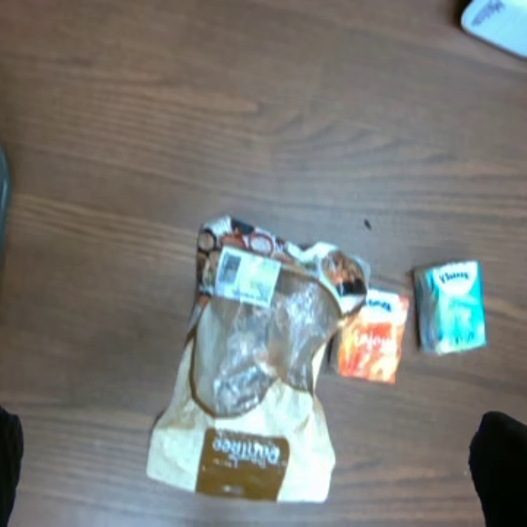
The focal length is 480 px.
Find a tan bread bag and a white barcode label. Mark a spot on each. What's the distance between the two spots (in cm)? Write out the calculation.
Tan bread bag: pixel (242, 441), depth ≈ 37.4 cm
White barcode label: pixel (248, 271), depth ≈ 37.9 cm
Offset in the image plane ≈ 13.4 cm
Depth offset = 37.9 - 37.4 = 0.5 cm
Distance = sqrt(offset in the image plane^2 + depth offset^2) = sqrt(13.4^2 + 0.5^2) = 13.4 cm
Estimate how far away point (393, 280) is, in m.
0.42
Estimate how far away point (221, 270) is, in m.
0.38
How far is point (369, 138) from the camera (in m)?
0.42
